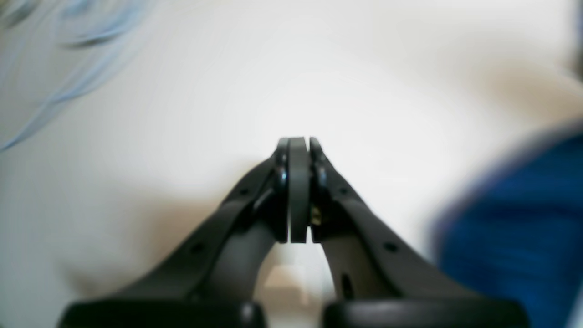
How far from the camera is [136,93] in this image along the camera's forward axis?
0.215m

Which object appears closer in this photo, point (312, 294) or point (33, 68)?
point (312, 294)

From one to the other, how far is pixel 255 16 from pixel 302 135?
0.370ft

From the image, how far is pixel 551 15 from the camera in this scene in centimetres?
13.4

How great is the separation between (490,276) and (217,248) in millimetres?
127

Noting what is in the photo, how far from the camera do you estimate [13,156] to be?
0.811ft

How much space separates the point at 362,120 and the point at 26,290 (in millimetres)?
298

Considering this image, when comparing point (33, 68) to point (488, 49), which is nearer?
point (488, 49)

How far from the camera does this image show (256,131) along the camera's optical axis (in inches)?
6.67

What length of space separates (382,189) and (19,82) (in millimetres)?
409

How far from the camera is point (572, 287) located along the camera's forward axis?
0.107 meters

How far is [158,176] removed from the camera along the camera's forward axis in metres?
0.185

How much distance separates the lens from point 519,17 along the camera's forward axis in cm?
13.9

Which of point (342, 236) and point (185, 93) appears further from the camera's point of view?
point (185, 93)

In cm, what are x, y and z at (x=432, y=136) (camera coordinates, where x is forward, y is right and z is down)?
(13.7, 7.5, -1.7)

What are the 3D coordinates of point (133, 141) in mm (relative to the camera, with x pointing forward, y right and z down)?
(202, -133, -21)

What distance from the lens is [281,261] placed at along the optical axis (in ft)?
0.476

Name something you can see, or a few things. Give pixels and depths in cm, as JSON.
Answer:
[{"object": "shirt", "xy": [514, 223], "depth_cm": 11.8}]
